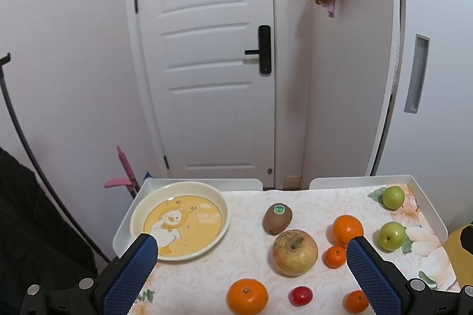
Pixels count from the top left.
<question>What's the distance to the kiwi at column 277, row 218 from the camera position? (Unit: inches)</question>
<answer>15.1 in</answer>
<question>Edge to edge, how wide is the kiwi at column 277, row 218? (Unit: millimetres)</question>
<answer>46 mm</answer>
